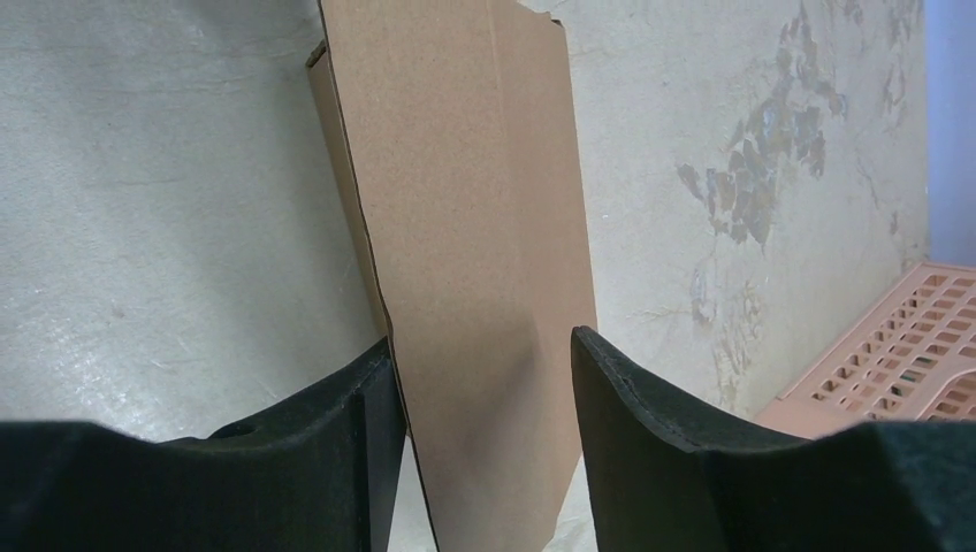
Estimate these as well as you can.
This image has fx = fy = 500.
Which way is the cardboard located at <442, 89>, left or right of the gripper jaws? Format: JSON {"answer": "left"}
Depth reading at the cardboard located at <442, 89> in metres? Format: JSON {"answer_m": 0.123}
